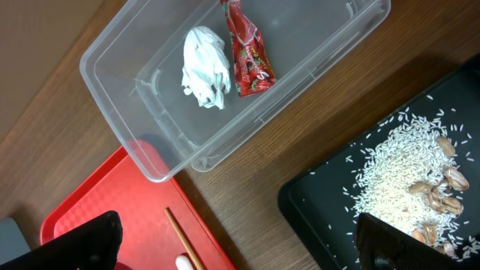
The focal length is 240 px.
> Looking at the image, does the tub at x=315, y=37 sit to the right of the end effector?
Yep
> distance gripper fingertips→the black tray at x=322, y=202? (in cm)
23.8 cm
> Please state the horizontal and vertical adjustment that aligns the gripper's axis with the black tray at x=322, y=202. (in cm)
Right: 10.5 cm; down: 13.2 cm
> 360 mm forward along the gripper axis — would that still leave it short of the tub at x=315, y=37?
Nope
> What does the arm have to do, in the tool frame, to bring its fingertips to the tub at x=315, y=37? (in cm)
Right: 9.5 cm; up: 5.5 cm; forward: 25.5 cm
